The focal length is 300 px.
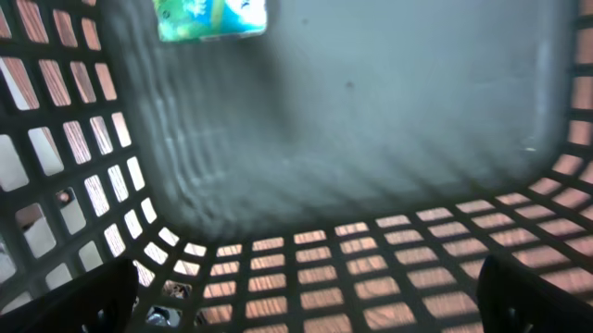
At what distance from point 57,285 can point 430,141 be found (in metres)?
0.279

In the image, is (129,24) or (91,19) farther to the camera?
(129,24)

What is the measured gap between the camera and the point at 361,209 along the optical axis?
0.274 meters

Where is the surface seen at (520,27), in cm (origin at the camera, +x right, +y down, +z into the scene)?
(18.3, -11.5, 24.4)

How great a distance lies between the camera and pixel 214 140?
257mm

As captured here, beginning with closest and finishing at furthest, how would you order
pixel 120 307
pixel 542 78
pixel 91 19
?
pixel 120 307
pixel 91 19
pixel 542 78

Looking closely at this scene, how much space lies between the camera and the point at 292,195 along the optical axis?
0.271 m

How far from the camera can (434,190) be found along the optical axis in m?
0.273

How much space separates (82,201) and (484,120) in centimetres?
31.0

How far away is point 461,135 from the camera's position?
0.867ft

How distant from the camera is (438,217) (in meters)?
0.252

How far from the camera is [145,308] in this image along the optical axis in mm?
194

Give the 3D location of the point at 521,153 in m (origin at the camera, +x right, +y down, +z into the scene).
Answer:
(0.202, -0.013, 0.268)

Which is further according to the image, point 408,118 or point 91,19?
point 408,118

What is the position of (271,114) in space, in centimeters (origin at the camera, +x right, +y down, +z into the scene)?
(-2.1, -4.4, 25.3)

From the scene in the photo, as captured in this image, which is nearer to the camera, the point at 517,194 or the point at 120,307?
the point at 120,307

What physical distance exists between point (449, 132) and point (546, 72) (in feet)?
0.304

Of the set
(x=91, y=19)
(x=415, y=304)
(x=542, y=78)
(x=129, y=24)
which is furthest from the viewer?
(x=542, y=78)

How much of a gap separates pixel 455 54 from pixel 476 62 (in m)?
0.020

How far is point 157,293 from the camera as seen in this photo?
0.206 meters

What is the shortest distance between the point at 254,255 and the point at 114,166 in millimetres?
124

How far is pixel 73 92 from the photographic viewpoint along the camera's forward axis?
0.184m

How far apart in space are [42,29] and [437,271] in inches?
11.15
